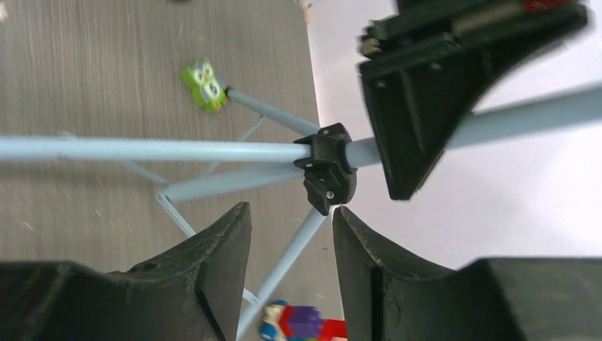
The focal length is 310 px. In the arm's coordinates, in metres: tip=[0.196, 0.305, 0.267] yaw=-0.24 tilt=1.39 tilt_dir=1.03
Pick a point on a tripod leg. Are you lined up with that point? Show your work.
Tripod leg: at (310, 229)
Where the gripper would land if it went straight down: (54, 244)
Offset right in the image ≈ 0.097 m
Offset up in the image ≈ 0.009 m
Image right, in the arm's axes = (cos(yaw), sin(yaw)) = (cos(-0.24), sin(-0.24)) = (0.971, -0.238)
Image up, in the arm's axes = (-sin(yaw), cos(yaw)) = (0.238, 0.971)
Move = offset right × image right + offset up × image up = 0.097 × (0.971, -0.238) + 0.009 × (0.238, 0.971) = (0.096, -0.014) m
New position = tip + move = (0.196, 0.305) + (0.096, -0.014) = (0.292, 0.291) m
Length of the move = √(0.096² + (-0.014)²) = 0.097 m
Lined up (within 0.02 m)? 0.097 ≥ 0.02, so no
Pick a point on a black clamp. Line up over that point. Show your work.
Black clamp: at (331, 179)
Where the gripper would land if it went straight down: (54, 244)
Offset right in the image ≈ 0.057 m
Offset up in the image ≈ 0.033 m
Image right, in the arm's axes = (cos(yaw), sin(yaw)) = (cos(-0.24), sin(-0.24)) = (0.971, -0.238)
Image up, in the arm's axes = (-sin(yaw), cos(yaw)) = (0.238, 0.971)
Move = offset right × image right + offset up × image up = 0.057 × (0.971, -0.238) + 0.033 × (0.238, 0.971) = (0.063, 0.018) m
New position = tip + move = (0.196, 0.305) + (0.063, 0.018) = (0.259, 0.323) m
Length of the move = √(0.063² + 0.018²) = 0.066 m
Already lined up (within 0.02 m)? 0.066 ≥ 0.02, so no
